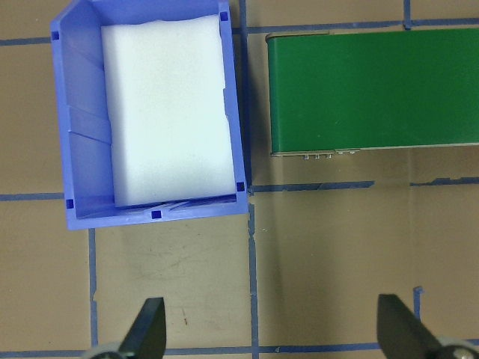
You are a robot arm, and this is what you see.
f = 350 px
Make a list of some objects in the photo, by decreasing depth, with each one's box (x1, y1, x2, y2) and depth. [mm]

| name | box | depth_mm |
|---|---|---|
| white foam sheet | [102, 16, 236, 206] | 486 |
| green box | [266, 28, 479, 156] | 437 |
| blue plastic bin | [51, 0, 248, 230] | 417 |

